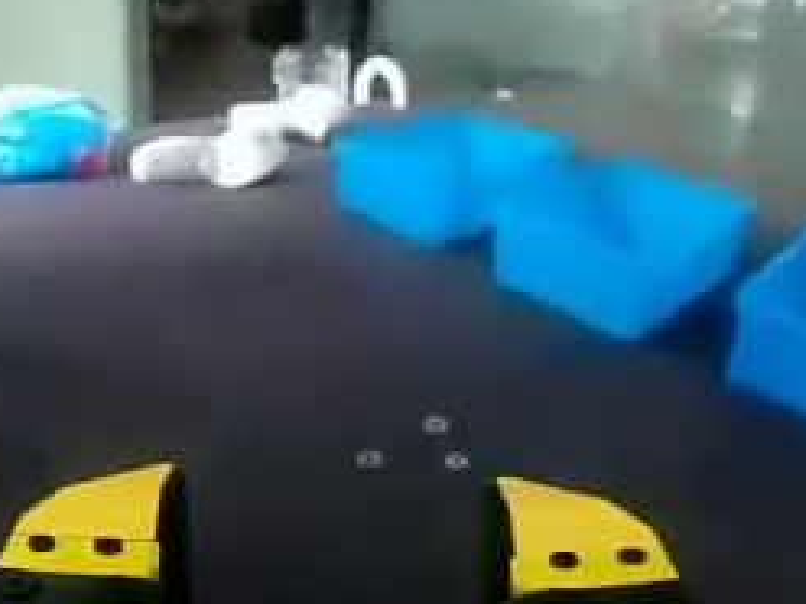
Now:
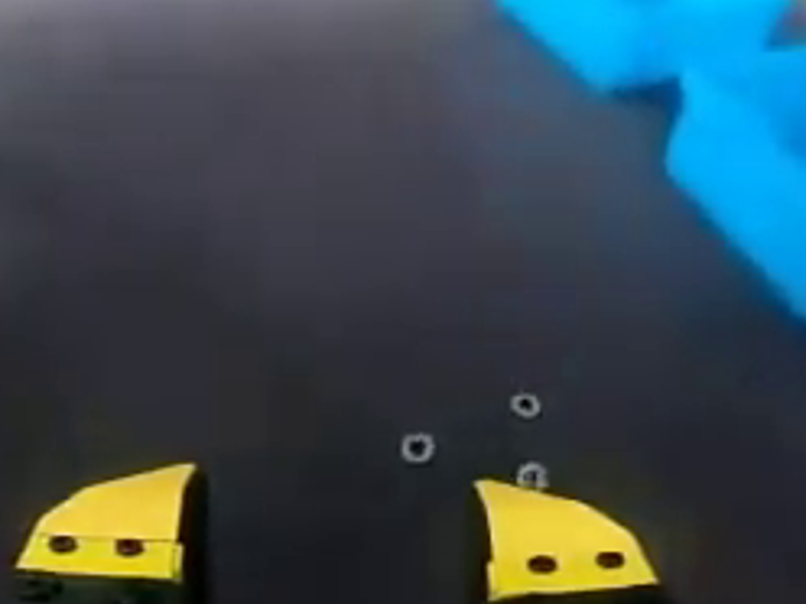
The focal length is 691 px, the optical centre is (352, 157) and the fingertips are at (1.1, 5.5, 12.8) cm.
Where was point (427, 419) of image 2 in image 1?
[371, 441]
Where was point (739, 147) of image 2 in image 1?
[547, 241]
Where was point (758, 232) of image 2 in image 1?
[577, 294]
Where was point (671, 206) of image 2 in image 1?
[508, 302]
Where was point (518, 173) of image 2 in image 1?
[387, 303]
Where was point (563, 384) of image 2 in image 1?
[462, 409]
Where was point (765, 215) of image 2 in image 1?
[579, 279]
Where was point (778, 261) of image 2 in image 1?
[598, 310]
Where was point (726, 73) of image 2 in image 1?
[527, 199]
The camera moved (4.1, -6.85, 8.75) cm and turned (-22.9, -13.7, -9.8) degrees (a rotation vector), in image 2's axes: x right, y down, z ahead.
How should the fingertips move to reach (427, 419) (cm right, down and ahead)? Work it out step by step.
Same point in image 1: (371, 441)
Lens distortion: large, but it mostly cancels out here
With the camera's turn undone = (371, 441) rotated by (22.9, 13.7, 9.8) degrees = (510, 167)
Disparity in y = 167 − 419 = -252 px
Pixels from centre = 167 − 157 = 10 px
Depth = (focal length × move down − pixels from centre × move ahead) ÷ disparity = (691 × (-6.85) − 10 × 8.75) ÷ (-252) = (-4733.35 − 87.5) ÷ (-252) = -4820.85 ÷ (-252) = 19.1 cm
Right of the camera ≈ 2.2 cm
Down from the camera ≈ 7.7 cm
Offset = (right, down, depth) − fingertips = (2.2, 7.7, 19.1) − (1.1, 5.5, 12.8) = (1.1, 2.2, 6.3) cm
Would closing now pinch that exact spot? no
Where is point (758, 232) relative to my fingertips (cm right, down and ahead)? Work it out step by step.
Same point in image 1: (577, 294)
Lens distortion: large, but it mostly cancels out here
With the camera's turn undone = (577, 294) rotated by (22.9, 13.7, 9.8) degrees = (771, 70)
Disparity in y = 70 − 232 = -162 px
Pixels from centre = 70 − 157 = -87 px
Depth = (focal length × move down − pixels from centre × move ahead) ÷ disparity = (691 × (-6.85) − (-87) × 8.75) ÷ (-162) = (-4733.35 − (-761.25)) ÷ (-162) = -3972.1 ÷ (-162) = 24.5 cm
Right of the camera ≈ 16.5 cm
Down from the camera ≈ 3.0 cm
Offset = (right, down, depth) − fingertips = (16.5, 3.0, 24.5) − (1.1, 5.5, 12.8) = (15.4, -2.5, 11.7) cm
Would closing now pinch that exact spot? no
